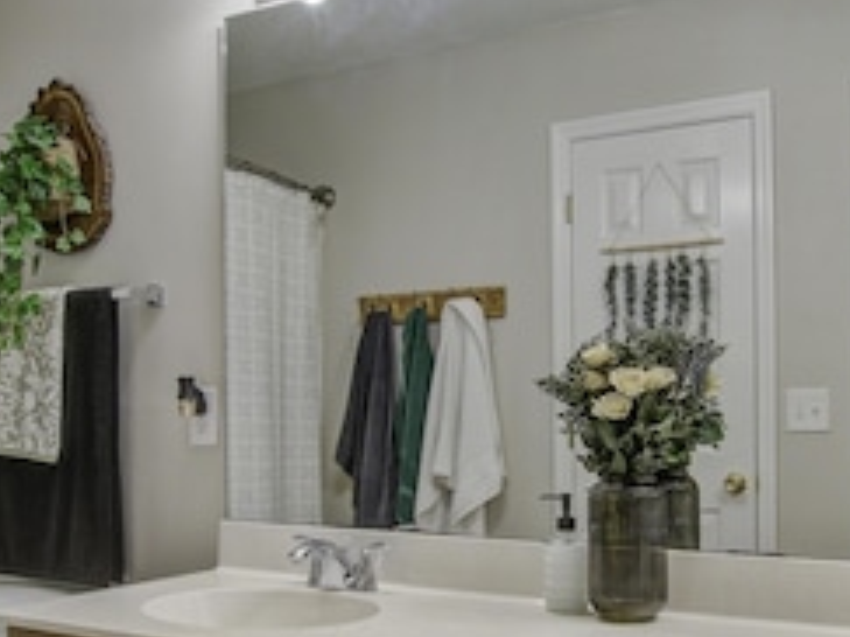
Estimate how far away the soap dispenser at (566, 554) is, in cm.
183.0
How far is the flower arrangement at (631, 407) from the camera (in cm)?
177.1
